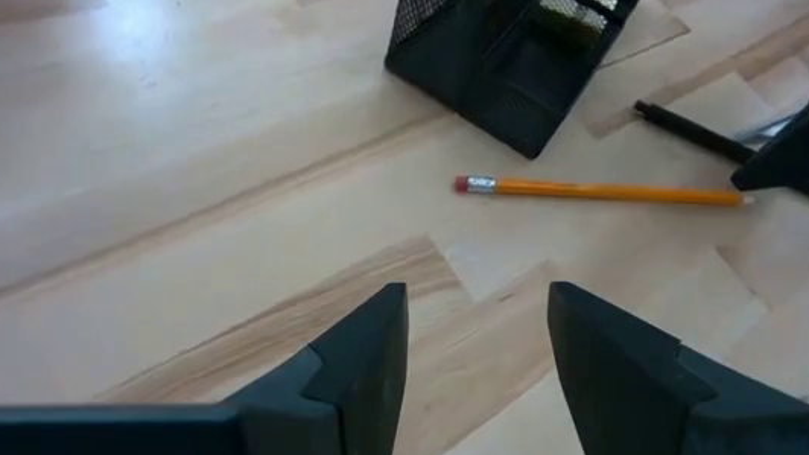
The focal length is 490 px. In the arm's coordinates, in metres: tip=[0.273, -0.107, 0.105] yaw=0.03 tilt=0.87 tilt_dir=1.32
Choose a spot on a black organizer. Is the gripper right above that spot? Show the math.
Black organizer: pixel (458, 37)
Spot straight below the gripper: (379, 380)
Error right in the image ~ 0.025 m
Error up in the image ~ 0.165 m
Image right, in the arm's axes = (cos(yaw), sin(yaw)) = (cos(0.03), sin(0.03)) = (1.000, 0.030)
Image up, in the arm's axes = (-sin(yaw), cos(yaw)) = (-0.030, 1.000)
Move = error right * image right + error up * image up = 0.025 * (1.000, 0.030) + 0.165 * (-0.030, 1.000) = (0.020, 0.166) m
New position = tip + move = (0.273, -0.107) + (0.020, 0.166) = (0.293, 0.059) m
Distance to move = sqrt(0.020**2 + 0.166**2) = 0.167 m
Lined up (within 0.02 m)? 0.167 >= 0.02, so no
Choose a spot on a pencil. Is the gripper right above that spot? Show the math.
Pencil: pixel (476, 183)
Spot straight below the gripper: (379, 380)
Error right in the image ~ 0.046 m
Error up in the image ~ 0.102 m
Image right, in the arm's axes = (cos(yaw), sin(yaw)) = (cos(0.03), sin(0.03)) = (1.000, 0.030)
Image up, in the arm's axes = (-sin(yaw), cos(yaw)) = (-0.030, 1.000)
Move = error right * image right + error up * image up = 0.046 * (1.000, 0.030) + 0.102 * (-0.030, 1.000) = (0.043, 0.103) m
New position = tip + move = (0.273, -0.107) + (0.043, 0.103) = (0.316, -0.004) m
Distance to move = sqrt(0.043**2 + 0.103**2) = 0.112 m
Lined up (within 0.02 m)? 0.112 >= 0.02, so no
